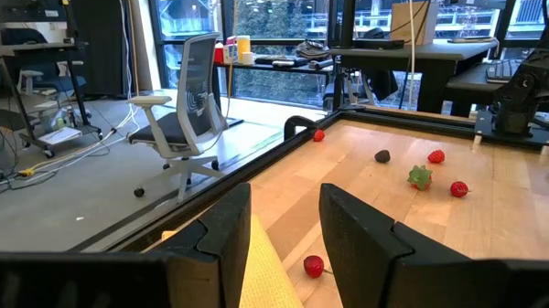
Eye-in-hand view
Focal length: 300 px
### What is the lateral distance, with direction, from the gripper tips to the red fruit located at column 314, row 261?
Right: 49 mm

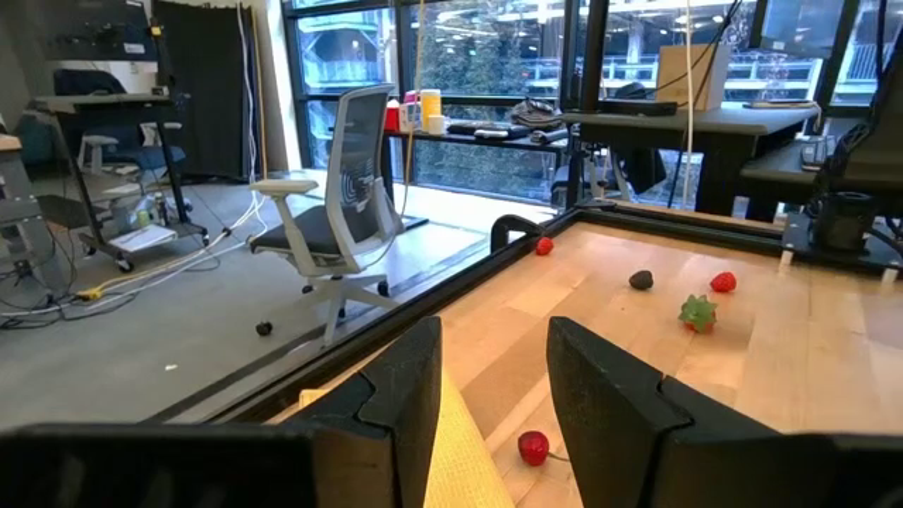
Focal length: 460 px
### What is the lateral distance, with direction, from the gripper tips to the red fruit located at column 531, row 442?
Right: 42 mm

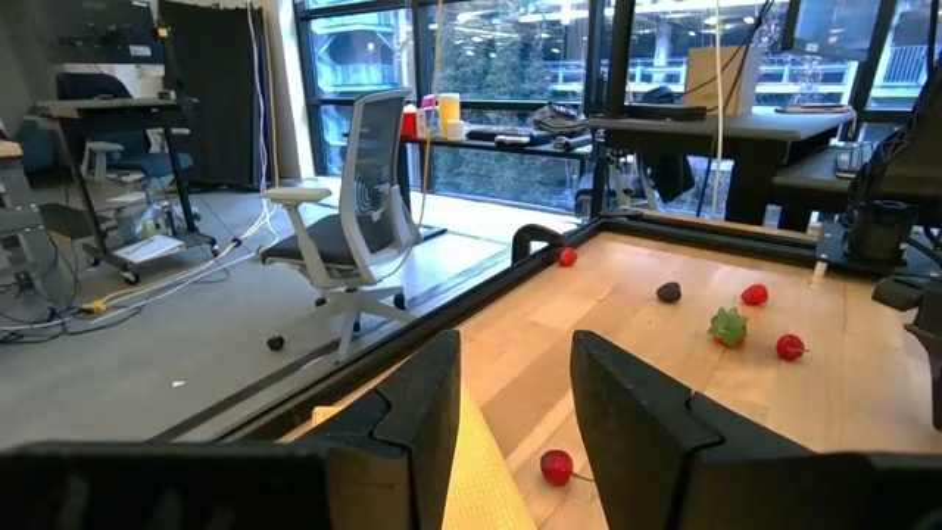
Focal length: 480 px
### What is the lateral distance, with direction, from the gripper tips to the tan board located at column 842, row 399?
Right: 297 mm

